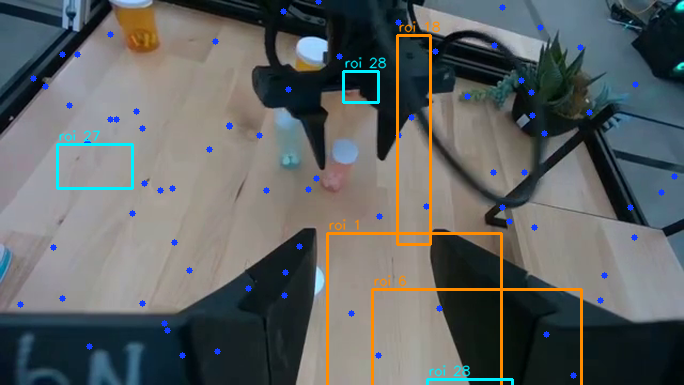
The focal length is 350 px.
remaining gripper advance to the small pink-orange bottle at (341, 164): 223 mm
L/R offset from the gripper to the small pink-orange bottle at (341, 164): Left by 12 mm
